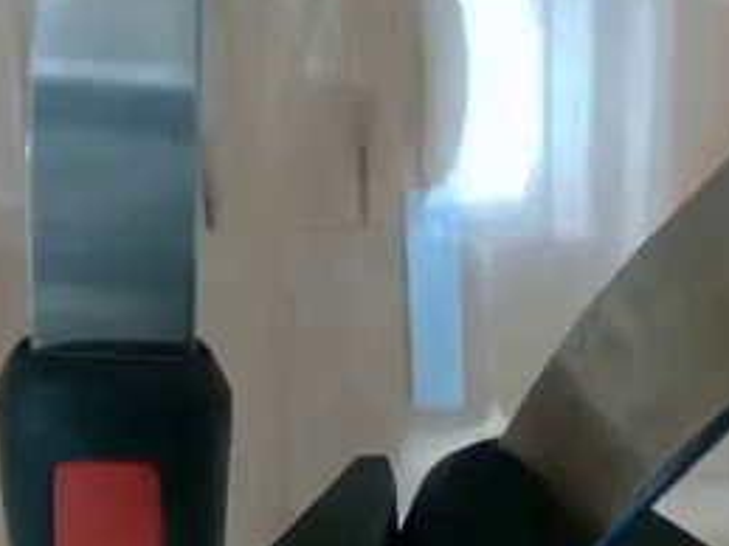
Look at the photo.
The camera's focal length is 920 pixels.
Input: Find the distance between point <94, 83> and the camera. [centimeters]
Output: Roughly 8.9 centimeters
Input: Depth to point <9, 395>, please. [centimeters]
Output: Roughly 8.9 centimeters
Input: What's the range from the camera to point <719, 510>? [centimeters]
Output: Roughly 16.9 centimeters
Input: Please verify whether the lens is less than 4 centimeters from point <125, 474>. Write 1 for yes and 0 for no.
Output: 0
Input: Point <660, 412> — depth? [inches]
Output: Roughly 2.8 inches
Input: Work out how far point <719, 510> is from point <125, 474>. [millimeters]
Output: Roughly 123 millimeters
